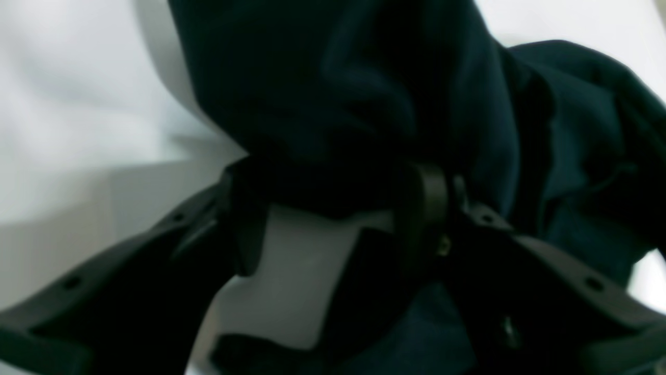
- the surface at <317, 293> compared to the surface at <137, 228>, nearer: the surface at <137, 228>
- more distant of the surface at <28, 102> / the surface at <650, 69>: the surface at <650, 69>
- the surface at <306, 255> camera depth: 11.9 cm
